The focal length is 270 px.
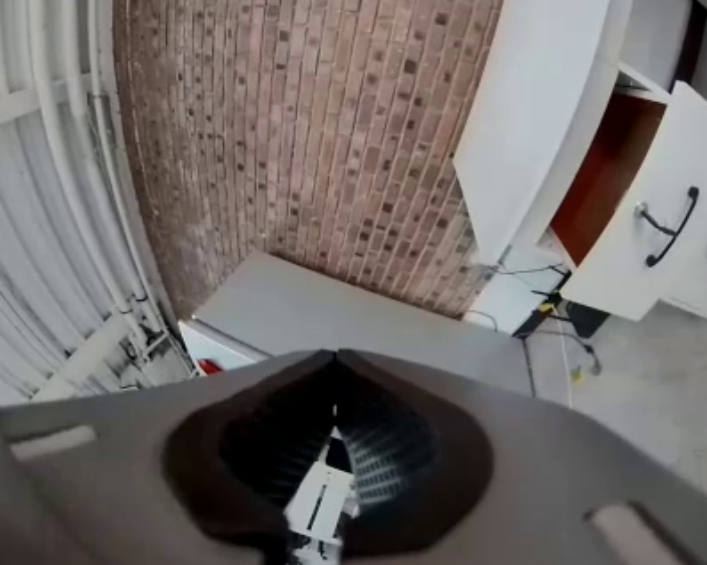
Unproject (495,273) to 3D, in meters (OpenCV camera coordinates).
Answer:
(0.640, -0.020, 1.160)

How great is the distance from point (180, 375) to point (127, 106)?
3137 millimetres

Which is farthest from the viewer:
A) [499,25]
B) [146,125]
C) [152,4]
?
[146,125]

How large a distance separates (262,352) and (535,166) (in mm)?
1025

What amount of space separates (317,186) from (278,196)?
22.3 cm

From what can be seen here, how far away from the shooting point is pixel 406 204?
1066mm

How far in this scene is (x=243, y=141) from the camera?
3.420 feet

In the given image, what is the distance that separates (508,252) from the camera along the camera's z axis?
42.13 inches

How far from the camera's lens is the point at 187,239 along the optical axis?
64.00 inches

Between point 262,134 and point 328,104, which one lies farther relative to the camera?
point 262,134

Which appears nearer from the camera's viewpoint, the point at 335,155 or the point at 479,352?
the point at 335,155

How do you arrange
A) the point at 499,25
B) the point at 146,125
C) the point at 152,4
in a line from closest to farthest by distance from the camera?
1. the point at 499,25
2. the point at 152,4
3. the point at 146,125

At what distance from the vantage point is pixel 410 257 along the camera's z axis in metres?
1.247

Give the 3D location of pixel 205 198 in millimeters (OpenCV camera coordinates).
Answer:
(-836, -444, 1334)

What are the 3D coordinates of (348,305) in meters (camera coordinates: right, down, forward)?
(-0.024, 0.109, 1.280)

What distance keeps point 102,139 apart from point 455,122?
183.1 centimetres

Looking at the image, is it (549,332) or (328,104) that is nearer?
(328,104)

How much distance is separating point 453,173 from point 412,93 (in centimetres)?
33.5

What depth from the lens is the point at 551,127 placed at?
284 millimetres

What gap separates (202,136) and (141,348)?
87.22 inches

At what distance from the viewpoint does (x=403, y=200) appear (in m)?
1.059

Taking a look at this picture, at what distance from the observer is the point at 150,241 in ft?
5.894

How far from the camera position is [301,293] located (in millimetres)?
1264
